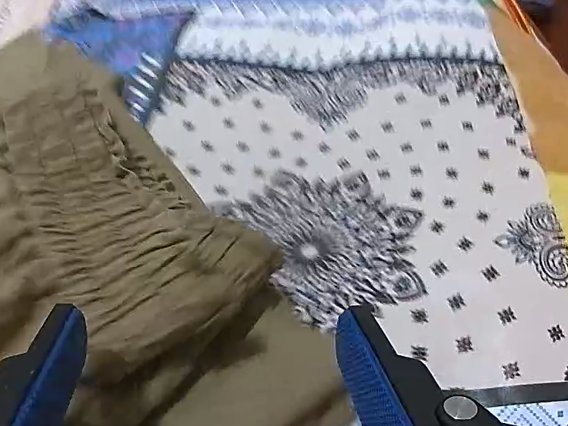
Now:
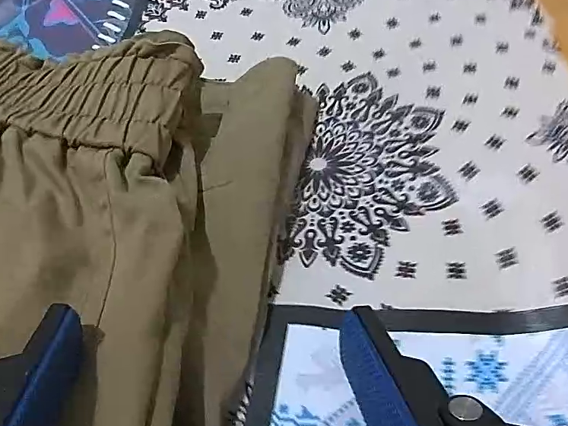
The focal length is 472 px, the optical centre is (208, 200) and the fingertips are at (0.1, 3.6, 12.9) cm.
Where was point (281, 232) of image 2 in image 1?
[272, 307]
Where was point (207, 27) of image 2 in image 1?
[220, 115]
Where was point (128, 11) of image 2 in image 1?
[149, 91]
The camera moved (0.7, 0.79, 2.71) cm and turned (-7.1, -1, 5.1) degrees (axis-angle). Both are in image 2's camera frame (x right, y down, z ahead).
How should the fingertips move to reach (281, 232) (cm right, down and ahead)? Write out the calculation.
Match in image 1: (272, 307)
Lens distortion: too large to triangulate
Depth ≈ 16.1 cm
Right of the camera = (x - centre x) × depth / focal length = (281 - 208) × 16.1 / 472 = 2.5 cm
Down from the camera = (y - centre y) × depth / focal length = (232 - 200) × 16.1 / 472 = 1.1 cm
Offset = (right, down, depth) - fingertips = (2.5, 1.1, 16.1) - (0.1, 3.6, 12.9) = (2.4, -2.5, 3.2) cm
Would the fingertips close on that exact spot? no
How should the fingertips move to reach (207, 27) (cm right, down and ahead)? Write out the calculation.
Match in image 1: (220, 115)
Lens distortion: too large to triangulate
Depth ≈ 24.9 cm
Right of the camera ≈ -0.1 cm
Down from the camera ≈ -9.5 cm
Offset = (right, down, depth) - fingertips = (-0.1, -9.5, 24.9) - (0.1, 3.6, 12.9) = (-0.2, -13.1, 12.0) cm
Would the fingertips close on that exact spot? no
